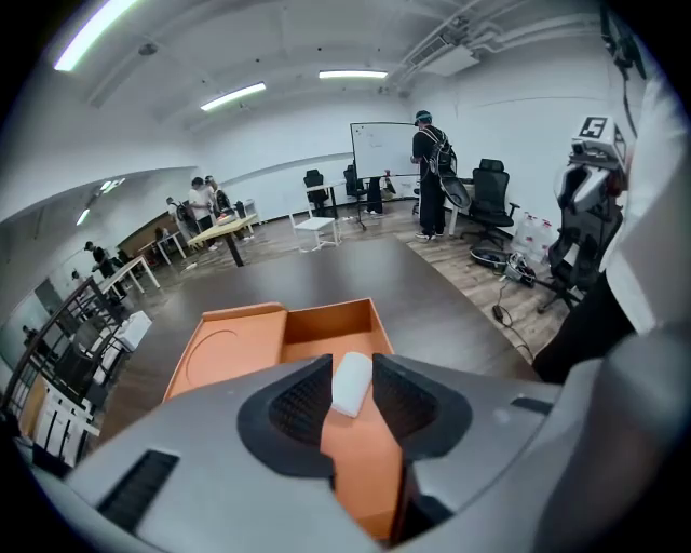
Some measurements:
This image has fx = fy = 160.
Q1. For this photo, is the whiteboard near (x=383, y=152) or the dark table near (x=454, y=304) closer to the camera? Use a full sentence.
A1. Depth-wise, of the whiteboard near (x=383, y=152) and the dark table near (x=454, y=304), the nearer is the dark table.

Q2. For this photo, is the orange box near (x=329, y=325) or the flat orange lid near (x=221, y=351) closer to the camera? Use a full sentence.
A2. Depth-wise, of the orange box near (x=329, y=325) and the flat orange lid near (x=221, y=351), the nearer is the flat orange lid.

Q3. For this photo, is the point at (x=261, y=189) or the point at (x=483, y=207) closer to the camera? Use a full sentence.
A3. Depth-wise, of the point at (x=261, y=189) and the point at (x=483, y=207), the nearer is the point at (x=483, y=207).

